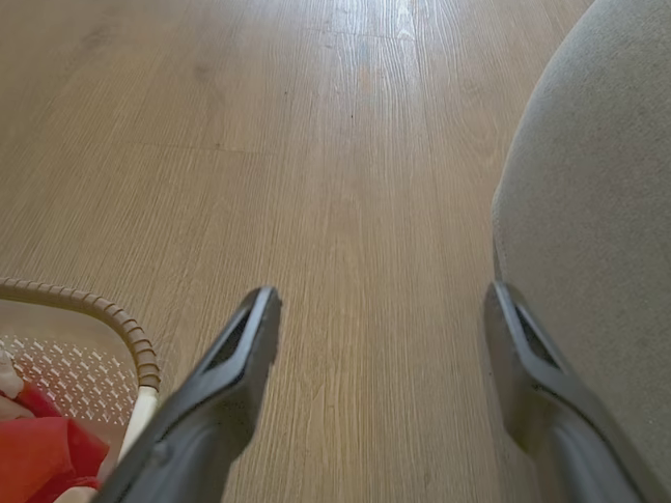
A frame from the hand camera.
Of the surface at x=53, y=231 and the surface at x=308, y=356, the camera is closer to the surface at x=308, y=356.
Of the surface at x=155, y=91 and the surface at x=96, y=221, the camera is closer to the surface at x=96, y=221.
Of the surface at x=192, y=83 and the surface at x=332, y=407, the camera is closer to the surface at x=332, y=407.
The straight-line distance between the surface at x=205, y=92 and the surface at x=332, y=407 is 0.45 metres.
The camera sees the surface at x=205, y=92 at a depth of 0.67 metres.
